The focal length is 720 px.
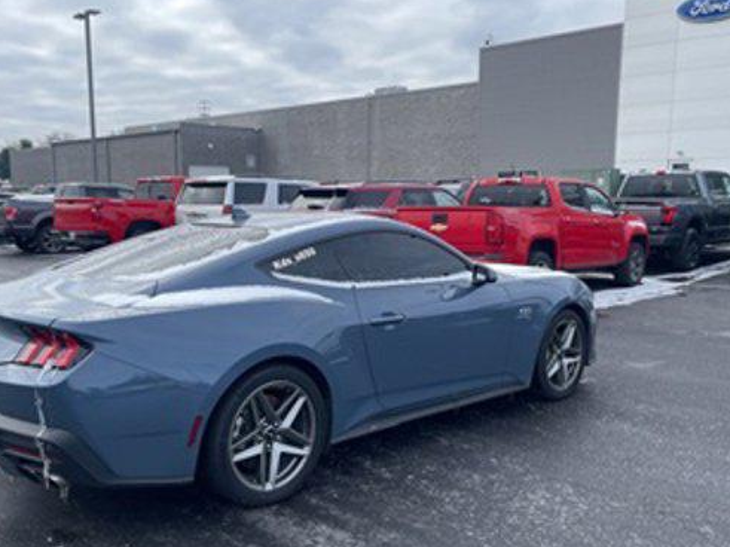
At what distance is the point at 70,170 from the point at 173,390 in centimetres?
5747

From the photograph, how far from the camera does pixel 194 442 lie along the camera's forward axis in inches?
130

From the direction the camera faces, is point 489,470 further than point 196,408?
Yes

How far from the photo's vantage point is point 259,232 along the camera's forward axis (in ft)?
13.8

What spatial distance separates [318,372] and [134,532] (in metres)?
1.21

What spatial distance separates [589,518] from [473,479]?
0.68 meters

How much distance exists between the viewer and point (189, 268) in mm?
3743

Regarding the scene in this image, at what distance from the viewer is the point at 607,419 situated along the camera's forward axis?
17.0 feet

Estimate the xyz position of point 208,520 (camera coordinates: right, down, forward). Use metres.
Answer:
(-0.78, 1.23, 3.50)

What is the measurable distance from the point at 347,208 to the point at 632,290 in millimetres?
4765

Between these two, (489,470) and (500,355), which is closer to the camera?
(489,470)

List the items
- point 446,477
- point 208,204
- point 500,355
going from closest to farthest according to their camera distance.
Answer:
point 446,477, point 500,355, point 208,204

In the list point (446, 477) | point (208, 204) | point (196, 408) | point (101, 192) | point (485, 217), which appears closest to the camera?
point (196, 408)

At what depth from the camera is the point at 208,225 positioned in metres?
4.63

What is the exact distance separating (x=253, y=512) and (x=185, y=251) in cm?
151

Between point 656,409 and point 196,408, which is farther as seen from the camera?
point 656,409

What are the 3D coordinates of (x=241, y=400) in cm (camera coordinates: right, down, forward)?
(-61, 62, 347)

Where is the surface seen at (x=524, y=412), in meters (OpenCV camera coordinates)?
(1.17, 1.02, 5.30)

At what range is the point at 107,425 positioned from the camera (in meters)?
3.07

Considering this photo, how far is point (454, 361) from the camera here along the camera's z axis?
4631 mm

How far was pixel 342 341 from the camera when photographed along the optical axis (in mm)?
3915

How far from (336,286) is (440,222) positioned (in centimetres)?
564

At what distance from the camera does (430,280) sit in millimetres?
4620
